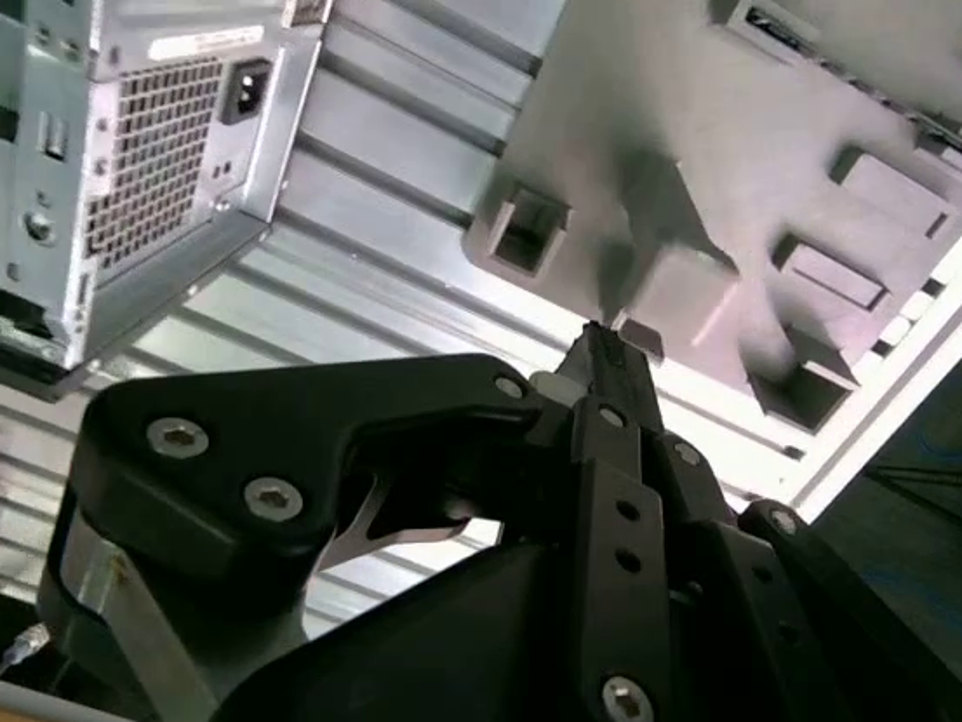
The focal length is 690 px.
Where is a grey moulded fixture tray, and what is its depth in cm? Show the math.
Location: (740, 178)
Endpoints: (552, 39), (954, 244)
Size in the image = √((954 - 552)² + (244 - 39)²) = 451 px
Physical size ≈ 21.7 cm
Distance = focal length × physical size / size in the image = 690 × 21.7 / 451 = 33.2 cm
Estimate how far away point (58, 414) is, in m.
0.42
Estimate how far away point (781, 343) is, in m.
0.37
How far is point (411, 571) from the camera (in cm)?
48.0
